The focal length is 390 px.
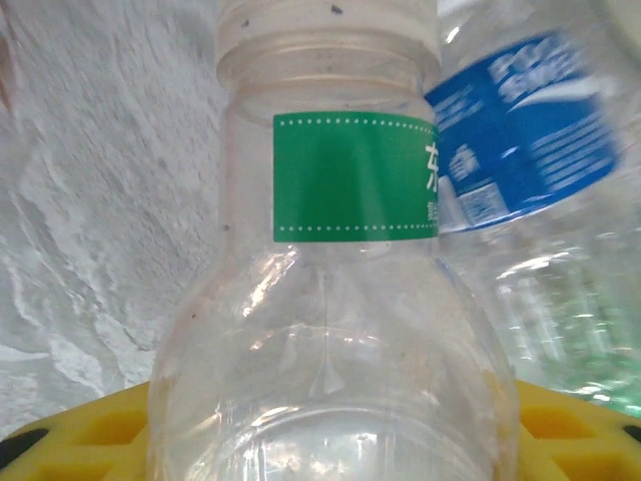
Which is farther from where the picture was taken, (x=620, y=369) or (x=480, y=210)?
(x=620, y=369)

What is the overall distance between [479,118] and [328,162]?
67mm

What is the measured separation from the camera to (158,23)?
15.8cm

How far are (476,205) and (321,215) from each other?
71mm

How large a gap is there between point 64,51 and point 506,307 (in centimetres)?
21.2

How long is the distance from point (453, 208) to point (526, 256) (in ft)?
0.231

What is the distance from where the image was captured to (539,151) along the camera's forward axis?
0.367 feet

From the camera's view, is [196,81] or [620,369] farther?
[620,369]

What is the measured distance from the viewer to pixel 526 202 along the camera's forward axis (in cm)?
11.5

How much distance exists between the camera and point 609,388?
0.181m

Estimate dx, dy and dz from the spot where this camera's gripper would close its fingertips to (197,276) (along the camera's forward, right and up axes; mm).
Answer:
(64, -52, 21)

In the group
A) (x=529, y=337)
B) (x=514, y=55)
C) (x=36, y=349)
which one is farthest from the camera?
(x=529, y=337)

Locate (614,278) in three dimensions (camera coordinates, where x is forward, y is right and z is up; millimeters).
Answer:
(183, 136, -17)

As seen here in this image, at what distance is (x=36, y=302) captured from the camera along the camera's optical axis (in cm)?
15.0

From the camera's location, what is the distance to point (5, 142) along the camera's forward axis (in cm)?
15.0

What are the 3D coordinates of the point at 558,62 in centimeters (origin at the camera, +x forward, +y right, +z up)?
(11.2, 6.7, 5.2)

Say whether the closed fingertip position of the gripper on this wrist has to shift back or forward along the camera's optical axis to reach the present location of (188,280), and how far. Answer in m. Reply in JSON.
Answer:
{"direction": "forward", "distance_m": 0.065}

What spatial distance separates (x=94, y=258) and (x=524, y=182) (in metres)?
0.156

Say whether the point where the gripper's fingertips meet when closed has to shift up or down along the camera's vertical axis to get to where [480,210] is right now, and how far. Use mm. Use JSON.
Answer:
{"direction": "up", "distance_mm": 44}

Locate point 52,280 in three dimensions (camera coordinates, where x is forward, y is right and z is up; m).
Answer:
(0.151, -0.106, -0.015)

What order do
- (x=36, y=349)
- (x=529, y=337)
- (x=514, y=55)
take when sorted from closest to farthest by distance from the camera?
(x=514, y=55)
(x=36, y=349)
(x=529, y=337)

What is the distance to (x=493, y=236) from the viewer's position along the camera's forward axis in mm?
175

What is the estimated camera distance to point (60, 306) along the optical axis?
151 mm

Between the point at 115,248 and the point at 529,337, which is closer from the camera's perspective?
the point at 115,248

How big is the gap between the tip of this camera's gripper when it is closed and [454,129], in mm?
84

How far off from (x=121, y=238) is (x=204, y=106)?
0.205ft

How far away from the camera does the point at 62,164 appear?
0.499 ft
